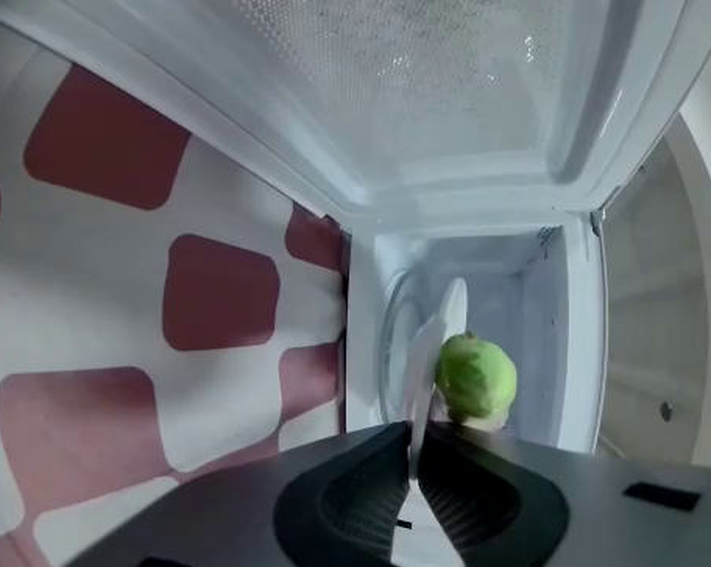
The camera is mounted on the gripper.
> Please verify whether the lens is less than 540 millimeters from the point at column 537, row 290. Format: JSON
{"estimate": true}
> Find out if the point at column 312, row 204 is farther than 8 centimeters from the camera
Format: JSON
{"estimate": true}
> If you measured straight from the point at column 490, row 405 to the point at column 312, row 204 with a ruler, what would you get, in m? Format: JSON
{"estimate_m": 0.192}
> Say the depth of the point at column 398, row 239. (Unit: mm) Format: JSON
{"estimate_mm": 253}
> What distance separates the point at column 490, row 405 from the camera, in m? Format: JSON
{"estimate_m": 0.078}
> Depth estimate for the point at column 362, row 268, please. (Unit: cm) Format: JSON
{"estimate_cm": 24.3}
